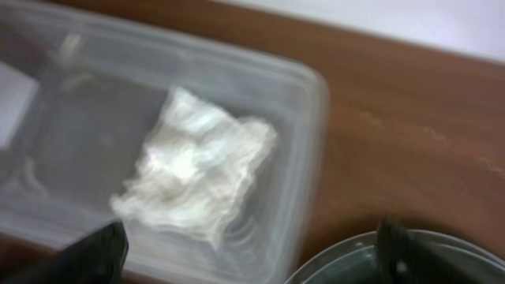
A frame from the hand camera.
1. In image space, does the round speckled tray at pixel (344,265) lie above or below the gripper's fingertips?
below
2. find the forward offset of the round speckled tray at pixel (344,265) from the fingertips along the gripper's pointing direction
11.7 cm
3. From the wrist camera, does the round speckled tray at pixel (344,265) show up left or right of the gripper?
right
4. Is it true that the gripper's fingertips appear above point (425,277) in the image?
yes
